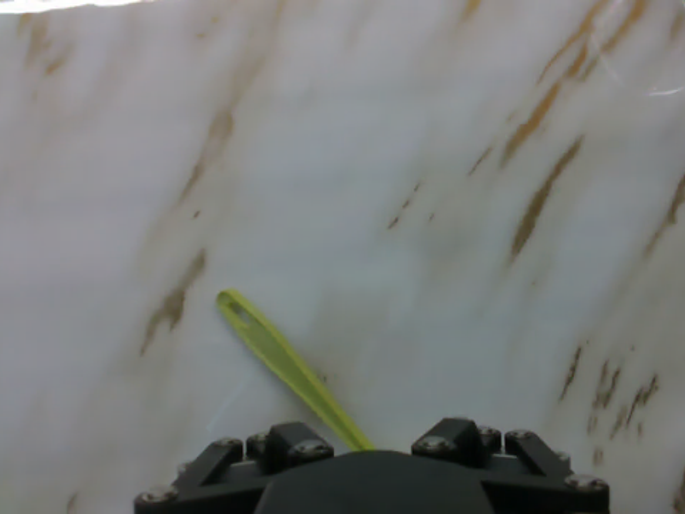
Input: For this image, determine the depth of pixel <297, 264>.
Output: 31.6 centimeters
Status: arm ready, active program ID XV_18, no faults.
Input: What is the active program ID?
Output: XV_18
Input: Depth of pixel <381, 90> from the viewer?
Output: 32.0 centimeters
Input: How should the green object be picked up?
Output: Grip its long, thin shaft gently
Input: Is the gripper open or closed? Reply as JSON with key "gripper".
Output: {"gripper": "open"}
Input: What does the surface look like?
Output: It is a white, marble-patterned surface with brown streaks.
